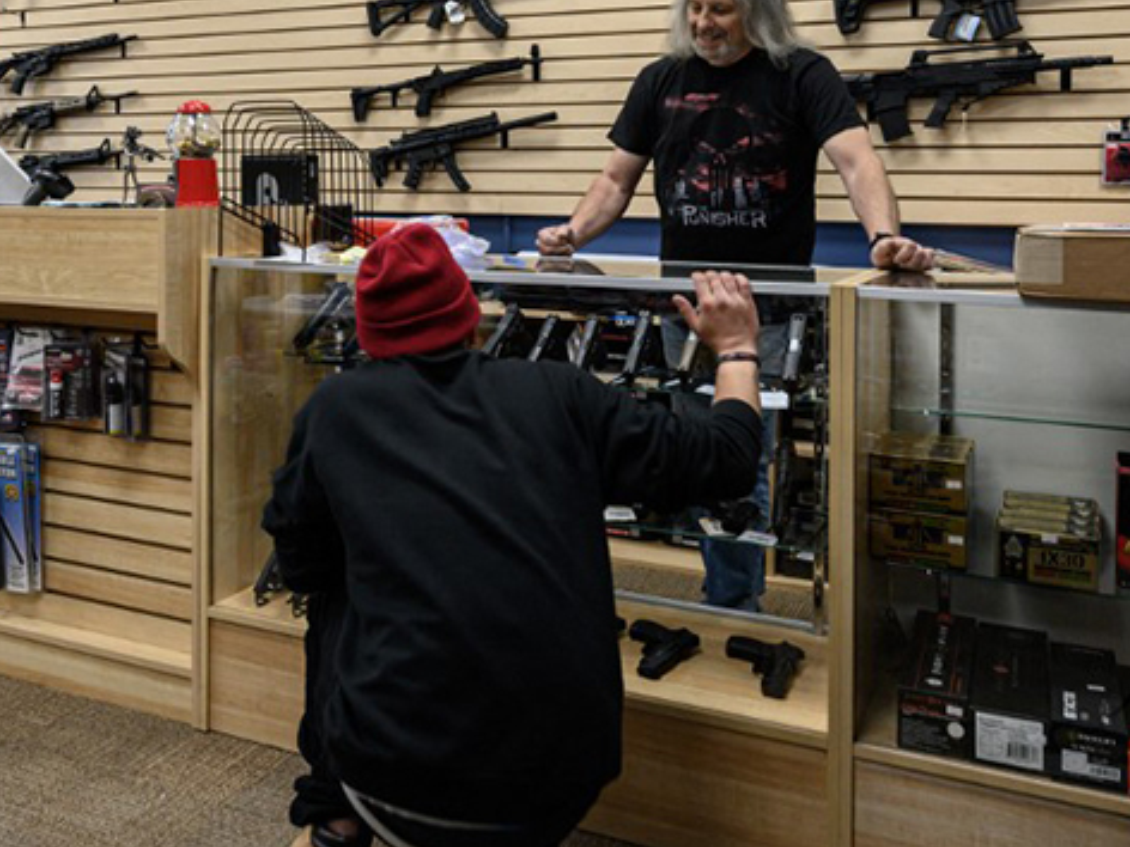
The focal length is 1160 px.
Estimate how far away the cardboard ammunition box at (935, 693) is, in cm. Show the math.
Endpoints: (937, 611), (932, 755)
Actual size ≈ 25.5 cm
Size in the image = √((937 − 932)² + (755 − 611)²) = 144 px
Depth = focal length × actual size / size in the image = 1160 × 25.5 / 144 = 205.4 cm
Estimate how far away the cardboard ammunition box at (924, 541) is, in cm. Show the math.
Endpoints: (868, 537), (968, 545)
Actual size ≈ 18.7 cm
Size in the image = √((968 − 868)² + (545 − 537)²) = 100 px
Depth = focal length × actual size / size in the image = 1160 × 18.7 / 100 = 216.9 cm
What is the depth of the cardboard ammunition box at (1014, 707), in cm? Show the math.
Endpoints: (1014, 626), (1005, 768)
Actual size ≈ 24.6 cm
Size in the image = √((1014 − 1005)² + (768 − 626)²) = 142 px
Depth = focal length × actual size / size in the image = 1160 × 24.6 / 142 = 201.0 cm
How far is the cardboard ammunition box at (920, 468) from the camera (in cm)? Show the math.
Endpoints: (867, 473), (971, 473)
Actual size ≈ 19.4 cm
Size in the image = 971 − 867 = 104 px
Depth = focal length × actual size / size in the image = 1160 × 19.4 / 104 = 216.4 cm
